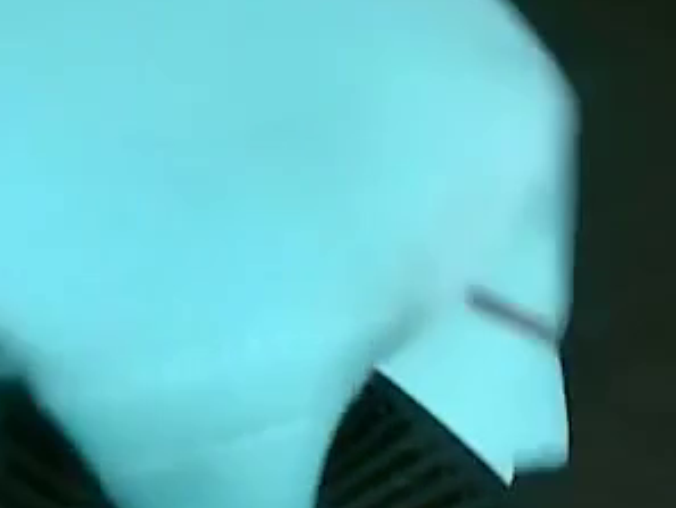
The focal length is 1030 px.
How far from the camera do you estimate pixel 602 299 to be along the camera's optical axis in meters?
0.197

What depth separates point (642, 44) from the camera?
0.190m

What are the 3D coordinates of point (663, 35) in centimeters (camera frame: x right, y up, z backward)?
(5.8, 3.9, -19.0)

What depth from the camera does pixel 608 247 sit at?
0.195 metres

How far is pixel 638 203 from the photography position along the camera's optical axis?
0.638 ft

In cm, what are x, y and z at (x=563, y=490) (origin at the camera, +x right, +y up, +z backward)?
(4.1, -4.4, -20.2)

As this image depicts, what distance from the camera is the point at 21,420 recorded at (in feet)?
0.349

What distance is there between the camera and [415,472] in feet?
0.339

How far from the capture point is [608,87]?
0.626 feet

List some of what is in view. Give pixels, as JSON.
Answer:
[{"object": "bunched teal shirt", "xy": [42, 80]}]

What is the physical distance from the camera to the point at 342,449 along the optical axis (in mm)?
107
